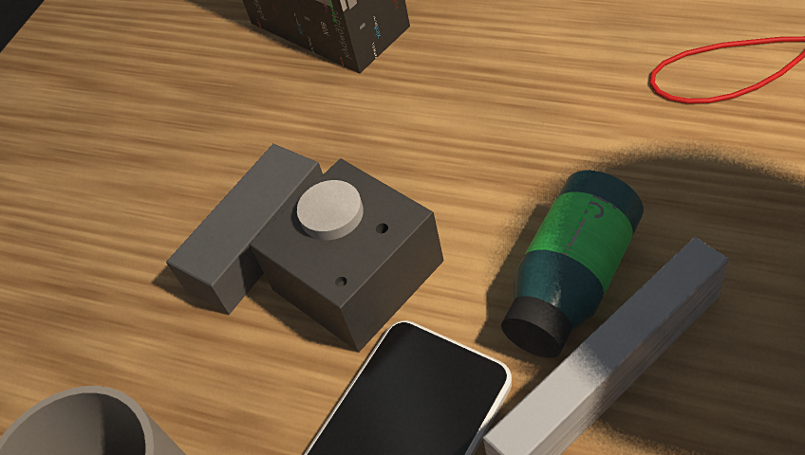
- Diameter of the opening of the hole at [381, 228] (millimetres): 6
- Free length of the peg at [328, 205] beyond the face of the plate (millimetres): 7
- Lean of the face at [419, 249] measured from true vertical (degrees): 0
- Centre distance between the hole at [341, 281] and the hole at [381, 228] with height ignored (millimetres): 35
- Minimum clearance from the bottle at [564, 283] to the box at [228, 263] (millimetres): 129
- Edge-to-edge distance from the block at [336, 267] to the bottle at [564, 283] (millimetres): 45
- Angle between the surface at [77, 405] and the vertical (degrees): 0
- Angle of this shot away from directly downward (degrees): 38
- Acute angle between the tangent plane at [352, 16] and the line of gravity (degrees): 0
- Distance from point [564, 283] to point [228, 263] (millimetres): 171
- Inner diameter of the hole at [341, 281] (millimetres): 6
